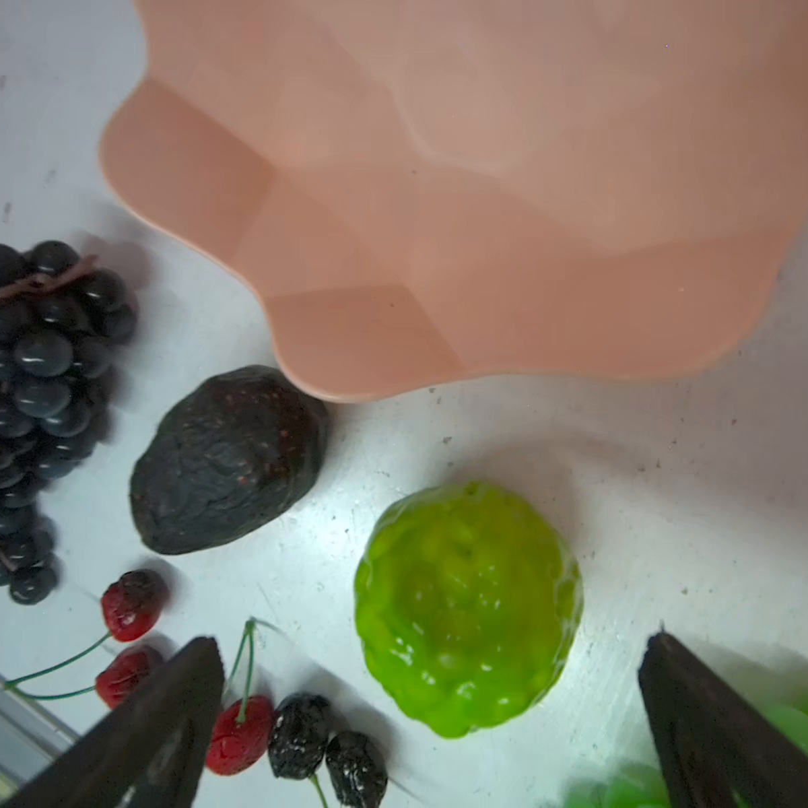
Quick check: is the bumpy lime-green ball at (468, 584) too wide for fingers that open to 0.11 m?
Answer: No.
In the wrist camera image, which vertical direction is the bumpy lime-green ball from the peach-pink fruit bowl at (481, 186)? Reply with down or up.
Answer: down
